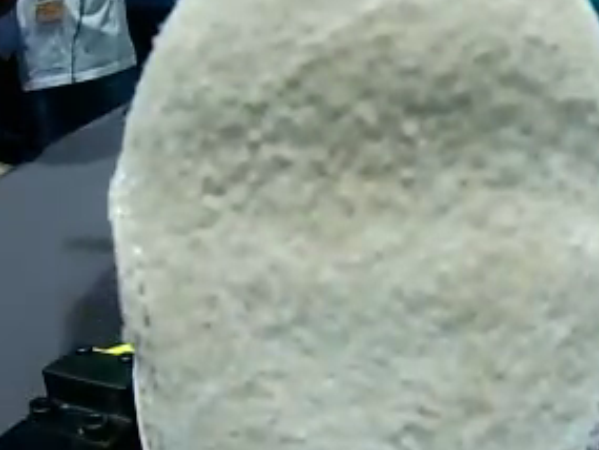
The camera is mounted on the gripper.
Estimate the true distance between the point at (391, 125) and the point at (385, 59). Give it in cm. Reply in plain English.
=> Straight-line distance, the point at (391, 125) to the point at (385, 59): 0.7 cm.
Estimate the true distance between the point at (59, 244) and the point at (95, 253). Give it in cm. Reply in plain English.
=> Straight-line distance, the point at (59, 244) to the point at (95, 253): 3.2 cm.
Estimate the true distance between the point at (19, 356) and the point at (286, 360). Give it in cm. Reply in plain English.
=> Straight-line distance, the point at (19, 356) to the point at (286, 360): 16.5 cm.
